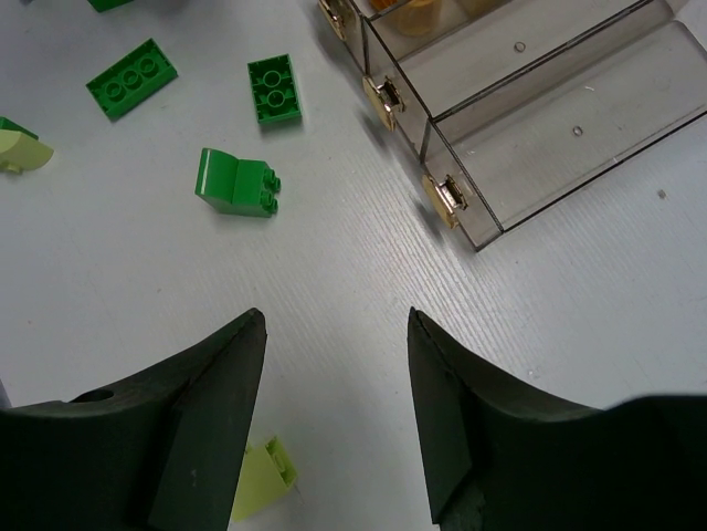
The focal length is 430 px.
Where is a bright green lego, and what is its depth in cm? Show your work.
Location: (236, 187)
Edges: (198, 177), (277, 191)
Apparent span = sqrt((277 - 198)^2 + (191 - 177)^2) = 80 px
Actual span ≈ 5.8 cm
Distance = focal length * actual span / apparent span = 430 * 5.8 / 80 = 31.2 cm
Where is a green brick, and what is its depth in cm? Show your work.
Location: (144, 71)
Edges: (98, 104), (165, 56)
Apparent span = sqrt((165 - 98)^2 + (104 - 56)^2) = 82 px
Actual span ≈ 6.4 cm
Distance = focal length * actual span / apparent span = 430 * 6.4 / 82 = 33.6 cm
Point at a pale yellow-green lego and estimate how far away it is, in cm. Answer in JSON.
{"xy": [23, 152], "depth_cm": 32.0}
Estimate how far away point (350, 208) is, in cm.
31.7
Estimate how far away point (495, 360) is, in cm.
29.5
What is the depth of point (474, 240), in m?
0.297
